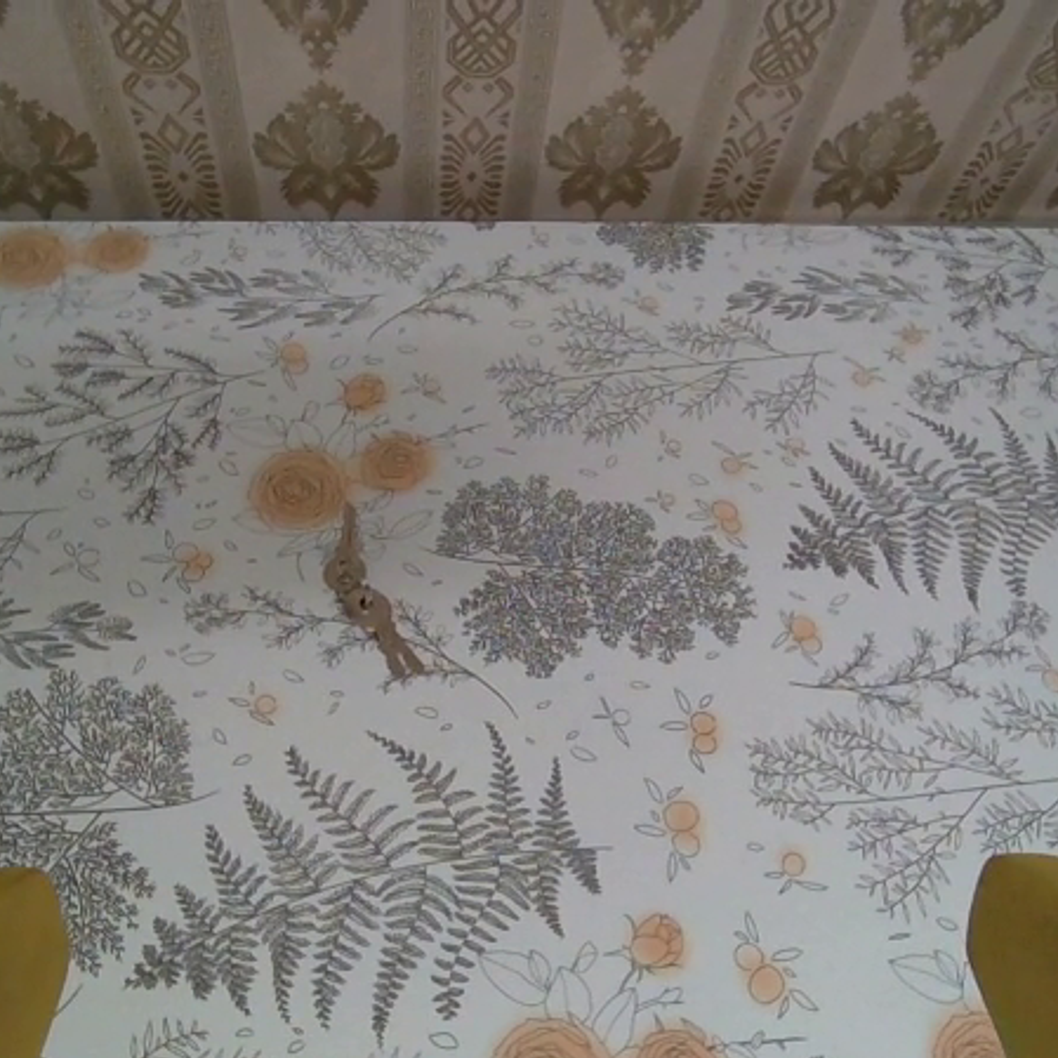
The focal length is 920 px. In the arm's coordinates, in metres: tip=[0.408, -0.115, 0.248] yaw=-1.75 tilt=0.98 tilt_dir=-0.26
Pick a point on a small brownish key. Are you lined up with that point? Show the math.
Small brownish key: at (364, 602)
Spot straight below the gripper: (436, 1029)
Error right in the image ≈ -0.031 m
Error up in the image ≈ 0.150 m
Image right, in the arm's axes = (cos(yaw), sin(yaw)) = (cos(-1.75), sin(-1.75)) = (-0.178, -0.984)
Image up, in the arm's axes = (-sin(yaw), cos(yaw)) = (0.984, -0.178)
Move = error right × image right + error up × image up = -0.031 × (-0.178, -0.984) + 0.150 × (0.984, -0.178) = (0.153, 0.004) m
Goal = tip + move = (0.408, -0.115) + (0.153, 0.004) = (0.561, -0.111) m
Distance to move = √(0.153² + 0.004²) = 0.153 m
Lined up (within 0.02 m)? 0.153 ≥ 0.02, so no
